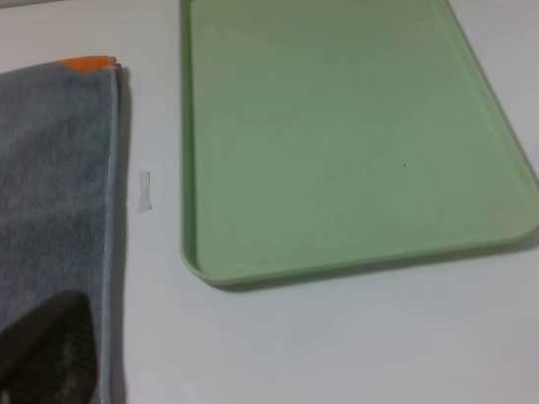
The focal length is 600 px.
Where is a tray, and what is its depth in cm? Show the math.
Position in the image: (348, 116)
Opposite edges: (181, 139), (493, 95)
Apparent size = sqrt((493 - 181)^2 + (139 - 95)^2) = 315 px
True size: about 26.6 cm
Distance from the camera = focal length * true size / apparent size = 600 * 26.6 / 315 = 50.7 cm
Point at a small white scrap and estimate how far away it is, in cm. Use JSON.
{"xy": [144, 190], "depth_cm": 47.4}
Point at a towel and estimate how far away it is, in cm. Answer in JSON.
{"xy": [44, 205], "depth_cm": 45.8}
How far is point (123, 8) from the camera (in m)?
0.63
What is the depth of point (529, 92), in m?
0.52
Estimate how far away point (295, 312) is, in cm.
40.3
